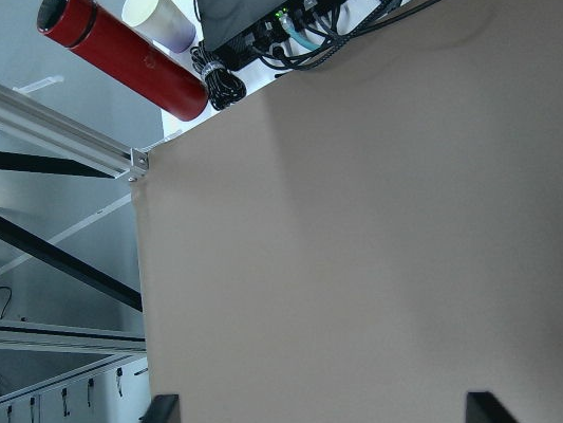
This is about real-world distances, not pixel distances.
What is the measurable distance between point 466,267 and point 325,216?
0.138m

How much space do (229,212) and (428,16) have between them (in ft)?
0.913

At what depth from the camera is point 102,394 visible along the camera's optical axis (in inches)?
57.93

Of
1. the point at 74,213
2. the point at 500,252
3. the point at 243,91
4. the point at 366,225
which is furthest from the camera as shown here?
the point at 74,213

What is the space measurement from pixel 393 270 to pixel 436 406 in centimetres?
11.4

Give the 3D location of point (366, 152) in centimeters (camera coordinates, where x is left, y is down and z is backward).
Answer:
(-8.1, -5.6, -47.2)

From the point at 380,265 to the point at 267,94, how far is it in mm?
238

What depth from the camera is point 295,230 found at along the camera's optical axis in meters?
0.486

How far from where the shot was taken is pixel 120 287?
1.380 meters

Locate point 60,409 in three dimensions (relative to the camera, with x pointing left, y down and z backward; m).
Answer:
(0.700, 0.629, -1.540)

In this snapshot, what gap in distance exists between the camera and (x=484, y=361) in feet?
1.220

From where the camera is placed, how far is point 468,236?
0.403 m

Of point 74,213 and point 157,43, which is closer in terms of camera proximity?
point 157,43

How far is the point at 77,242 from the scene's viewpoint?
1903mm

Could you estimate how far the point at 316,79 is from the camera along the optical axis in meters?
0.525

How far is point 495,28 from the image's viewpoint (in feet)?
1.451

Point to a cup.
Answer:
(160, 17)

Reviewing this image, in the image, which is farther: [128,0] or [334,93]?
[128,0]

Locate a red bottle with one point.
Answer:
(124, 51)
